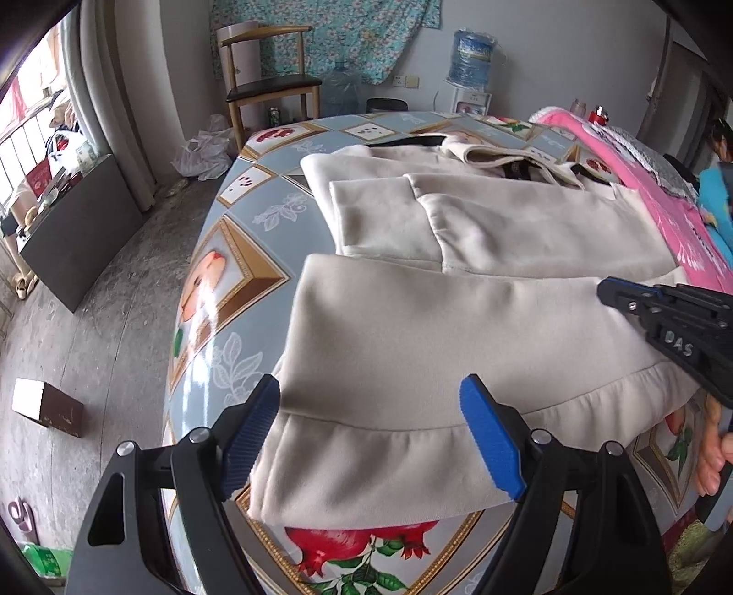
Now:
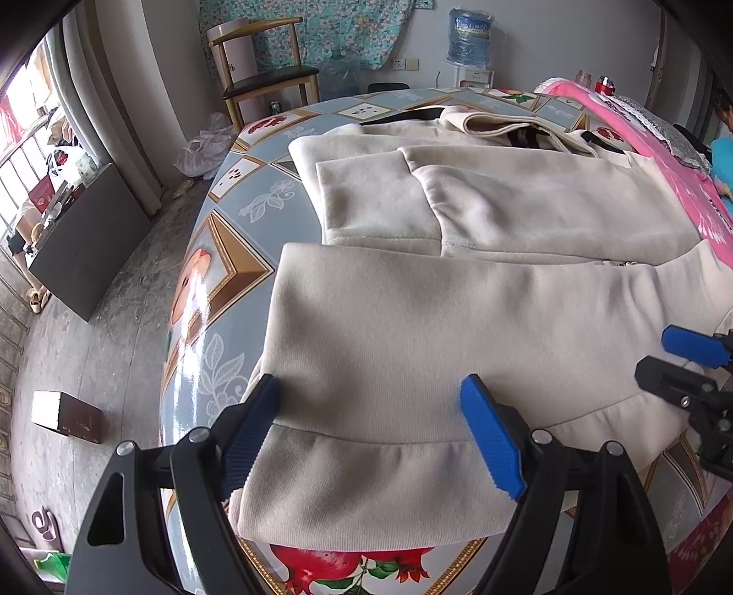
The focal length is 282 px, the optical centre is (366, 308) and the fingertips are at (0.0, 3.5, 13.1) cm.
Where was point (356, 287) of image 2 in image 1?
[369, 294]
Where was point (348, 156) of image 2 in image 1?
[360, 177]
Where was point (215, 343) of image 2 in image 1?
[232, 341]
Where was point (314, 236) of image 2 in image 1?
[329, 250]
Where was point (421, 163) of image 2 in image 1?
[425, 190]
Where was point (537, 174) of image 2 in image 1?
[527, 205]
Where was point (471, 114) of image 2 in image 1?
[471, 145]
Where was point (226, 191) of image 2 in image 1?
[237, 197]
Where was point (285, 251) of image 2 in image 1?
[309, 261]
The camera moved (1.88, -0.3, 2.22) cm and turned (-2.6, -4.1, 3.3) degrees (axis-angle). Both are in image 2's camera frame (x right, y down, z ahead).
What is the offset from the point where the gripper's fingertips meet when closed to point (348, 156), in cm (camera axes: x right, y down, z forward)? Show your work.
Same point in image 1: (360, 177)
Lens distortion: noticeable, but triangulation still works here
Without the rotation = (360, 177) rotated by (2.6, 4.1, -3.3) degrees = (372, 161)
Shift in x = 372 − 348 = 24 px
Pixels from centre = 372 − 366 = 6 px
Depth = (focal length × move right − pixels from centre × move ahead) ÷ shift = (282 × 1.88 − 6 × 2.22) ÷ 24 = (530.16 − 13.32) ÷ 24 = 516.84 ÷ 24 = 21.5 cm
Right of the camera ≈ -1.6 cm
Down from the camera ≈ -13.0 cm
From the fingertips = (right, down, depth) − fingertips = (-1.6, -13.0, 21.5) − (0.0, 3.5, 13.1) = (-1.6, -16.5, 8.4) cm
If I closed now, would that point be between the fingertips? no
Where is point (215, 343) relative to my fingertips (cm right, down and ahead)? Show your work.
Same point in image 1: (232, 341)
Lens distortion: too large to triangulate
Depth by eye ≈ 15.6 cm
Right of the camera ≈ -9.4 cm
Down from the camera ≈ 2.2 cm
From the fingertips = (right, down, depth) − fingertips = (-9.4, 2.2, 15.6) − (0.0, 3.5, 13.1) = (-9.4, -1.3, 2.5) cm
If I closed now, would that point be between the fingertips? no
